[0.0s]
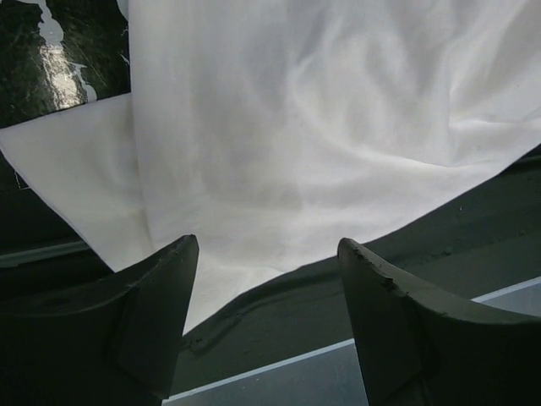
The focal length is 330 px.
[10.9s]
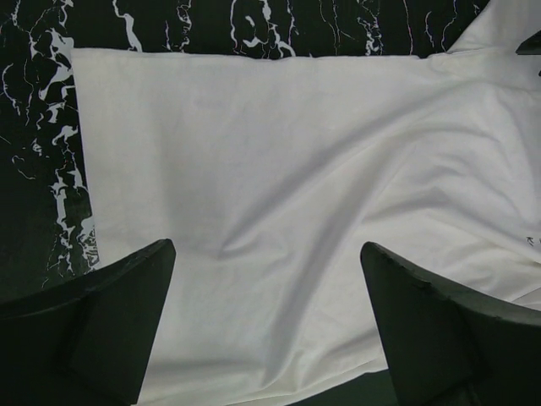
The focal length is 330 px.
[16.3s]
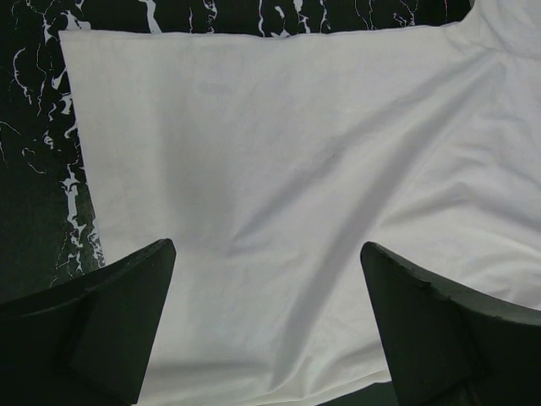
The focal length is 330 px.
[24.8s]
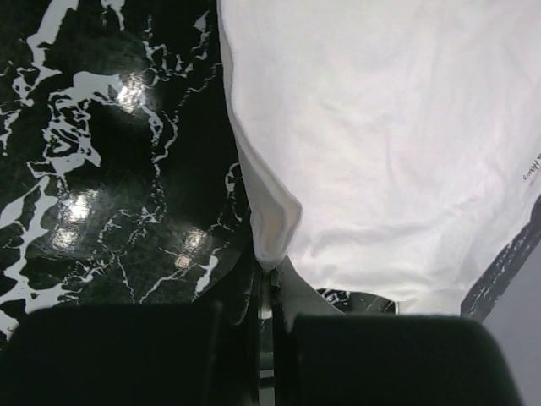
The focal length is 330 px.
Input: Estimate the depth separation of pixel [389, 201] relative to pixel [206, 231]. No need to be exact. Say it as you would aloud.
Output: ninety-seven millimetres
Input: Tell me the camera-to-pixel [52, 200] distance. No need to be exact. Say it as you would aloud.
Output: one hundred fifty-one millimetres
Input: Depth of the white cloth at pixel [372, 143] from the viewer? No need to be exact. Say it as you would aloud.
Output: two hundred fifty-six millimetres
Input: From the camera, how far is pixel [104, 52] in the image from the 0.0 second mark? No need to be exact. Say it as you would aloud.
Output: one hundred forty-one millimetres
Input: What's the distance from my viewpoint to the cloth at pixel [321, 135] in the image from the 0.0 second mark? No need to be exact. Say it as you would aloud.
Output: one hundred eighty-two millimetres
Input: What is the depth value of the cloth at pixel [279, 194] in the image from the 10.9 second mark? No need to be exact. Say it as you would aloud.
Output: three hundred twenty-four millimetres
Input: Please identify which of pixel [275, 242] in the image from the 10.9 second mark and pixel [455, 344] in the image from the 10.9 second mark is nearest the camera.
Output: pixel [455, 344] in the image from the 10.9 second mark
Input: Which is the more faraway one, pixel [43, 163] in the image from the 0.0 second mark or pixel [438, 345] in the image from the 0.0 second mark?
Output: pixel [43, 163] in the image from the 0.0 second mark
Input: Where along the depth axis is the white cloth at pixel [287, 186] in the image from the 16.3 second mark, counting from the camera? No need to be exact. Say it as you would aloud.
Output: three hundred five millimetres
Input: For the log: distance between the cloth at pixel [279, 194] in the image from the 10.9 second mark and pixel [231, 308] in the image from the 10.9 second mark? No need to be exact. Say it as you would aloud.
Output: one hundred eighteen millimetres
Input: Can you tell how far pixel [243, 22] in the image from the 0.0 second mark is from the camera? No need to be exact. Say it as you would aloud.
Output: one hundred fifty-one millimetres
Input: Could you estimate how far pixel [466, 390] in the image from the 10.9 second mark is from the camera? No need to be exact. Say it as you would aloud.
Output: seventy-three millimetres
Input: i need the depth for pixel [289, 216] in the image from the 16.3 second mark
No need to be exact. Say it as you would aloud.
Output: three hundred eight millimetres
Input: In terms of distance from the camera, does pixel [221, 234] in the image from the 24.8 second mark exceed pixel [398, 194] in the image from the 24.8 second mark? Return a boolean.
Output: false
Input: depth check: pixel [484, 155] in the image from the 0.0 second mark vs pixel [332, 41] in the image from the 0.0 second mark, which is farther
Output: pixel [484, 155] in the image from the 0.0 second mark
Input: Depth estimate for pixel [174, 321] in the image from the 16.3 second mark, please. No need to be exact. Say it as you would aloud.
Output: two hundred eighty-nine millimetres
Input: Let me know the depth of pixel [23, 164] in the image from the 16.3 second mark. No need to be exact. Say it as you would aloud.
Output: two hundred forty-seven millimetres
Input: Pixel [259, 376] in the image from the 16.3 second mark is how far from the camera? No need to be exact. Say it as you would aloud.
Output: three hundred twelve millimetres
